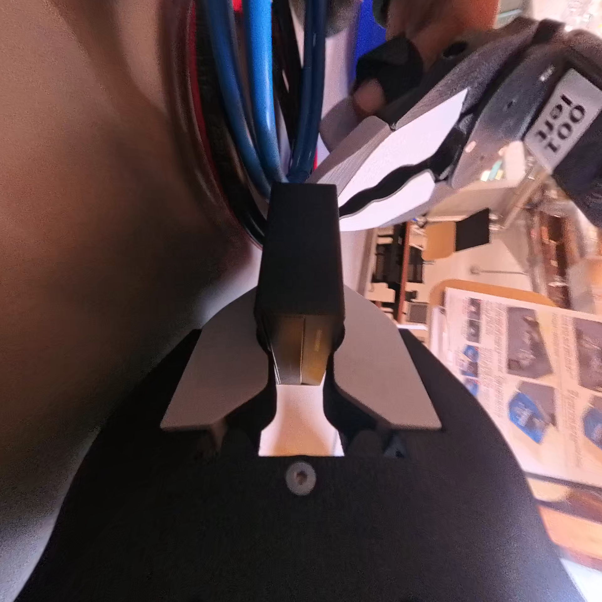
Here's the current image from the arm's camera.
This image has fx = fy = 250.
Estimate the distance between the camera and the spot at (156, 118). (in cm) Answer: 8.7 centimeters.
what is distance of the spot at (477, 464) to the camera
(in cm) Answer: 5.5 centimeters.
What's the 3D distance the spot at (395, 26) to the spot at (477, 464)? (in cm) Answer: 22.3 centimeters.
